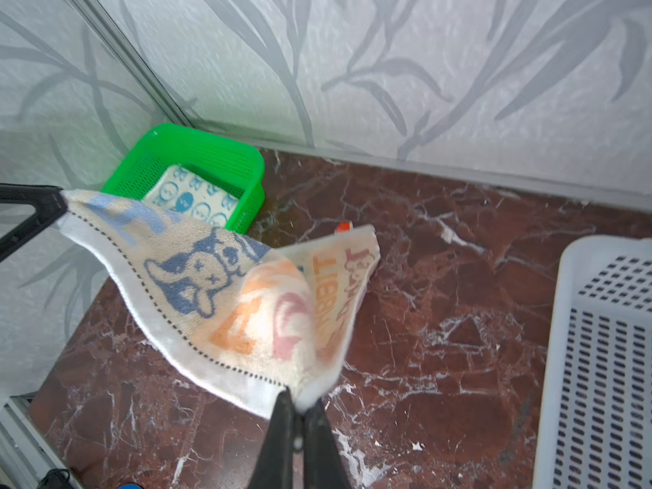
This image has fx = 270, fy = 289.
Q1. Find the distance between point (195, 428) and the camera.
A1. 434 millimeters

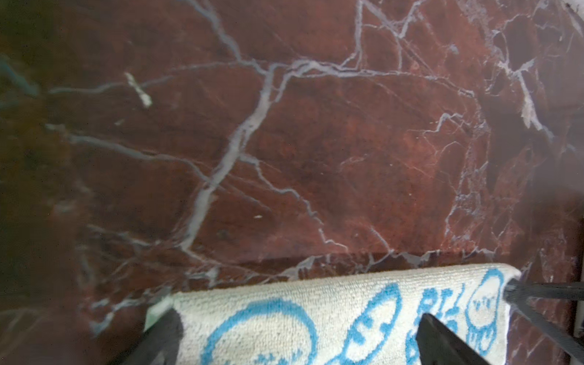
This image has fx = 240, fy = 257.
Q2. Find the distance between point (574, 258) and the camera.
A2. 263 millimeters

